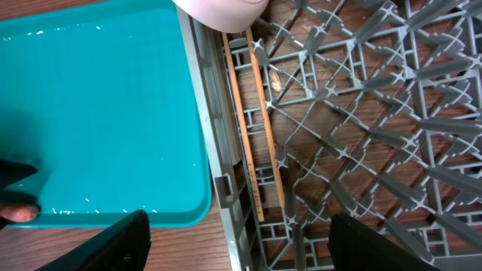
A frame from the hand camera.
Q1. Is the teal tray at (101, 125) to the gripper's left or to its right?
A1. left

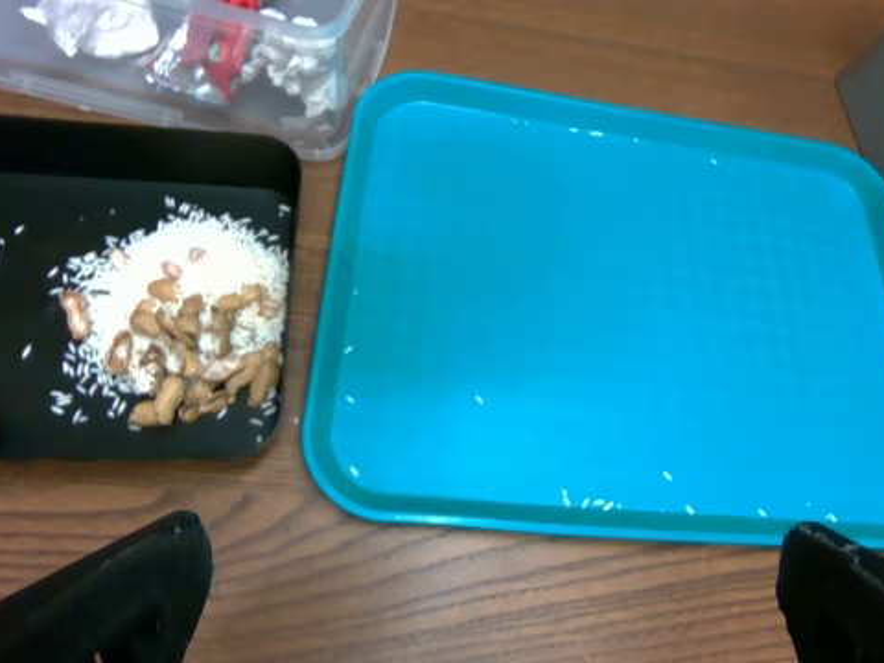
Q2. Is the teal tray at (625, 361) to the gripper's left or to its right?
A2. right

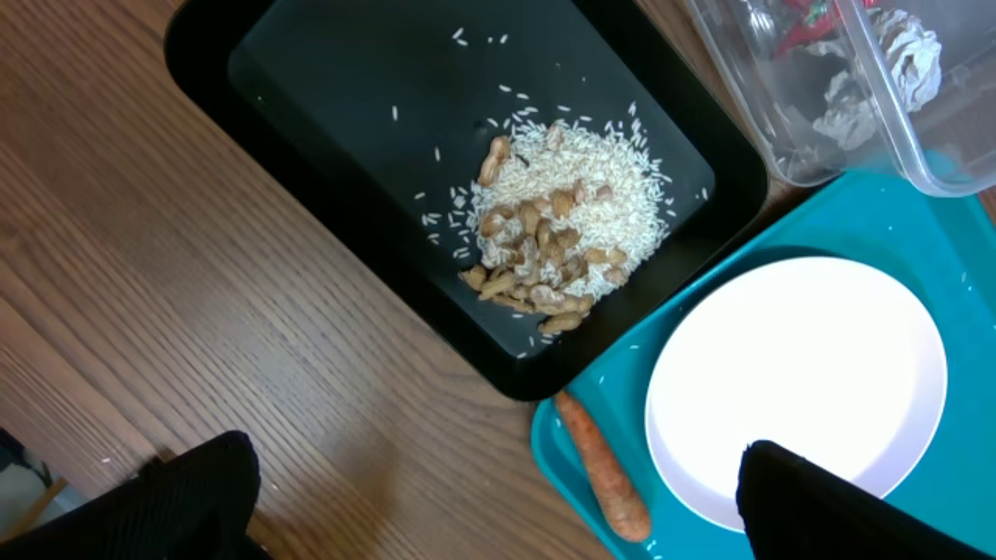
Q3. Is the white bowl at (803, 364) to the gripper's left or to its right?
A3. right

